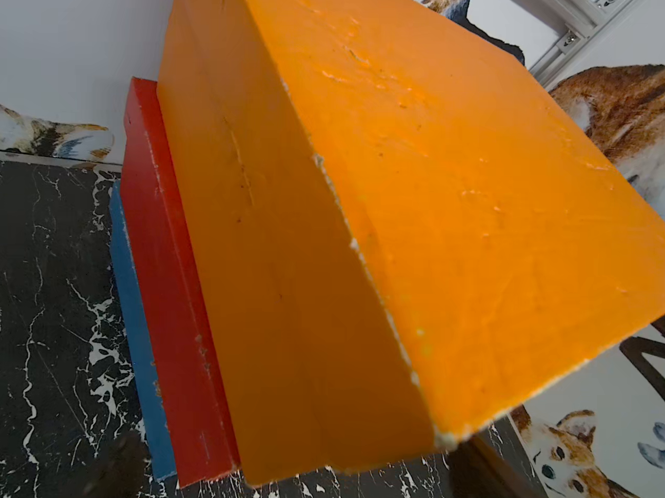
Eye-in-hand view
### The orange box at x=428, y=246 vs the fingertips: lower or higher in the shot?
In the shot, the orange box at x=428, y=246 appears higher than the fingertips.

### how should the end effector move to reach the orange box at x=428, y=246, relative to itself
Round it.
4 cm right, 4 cm up and 3 cm forward to get there.

